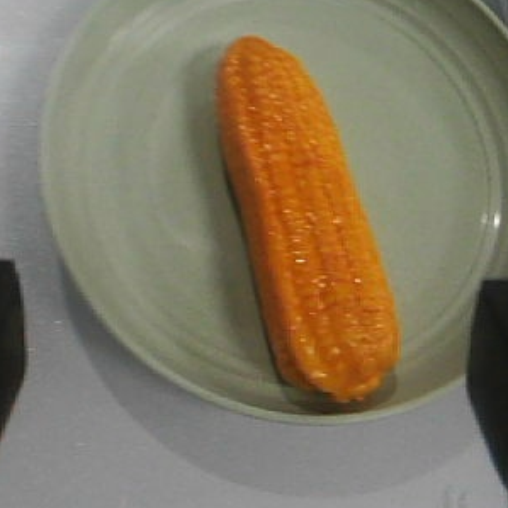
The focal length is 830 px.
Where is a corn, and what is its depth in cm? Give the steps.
Location: (306, 214)
Opposite edges: (260, 37), (352, 405)
Size in pixels = √((352 - 260)² + (405 - 37)²) = 379 px
True size ≈ 13.3 cm
Distance = focal length × true size / size in pixels = 830 × 13.3 / 379 = 29.1 cm
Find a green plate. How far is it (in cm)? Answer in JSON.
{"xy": [121, 36], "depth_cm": 32.3}
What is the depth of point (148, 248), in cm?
30.0
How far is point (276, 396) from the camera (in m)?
0.280
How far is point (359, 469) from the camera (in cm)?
29.3
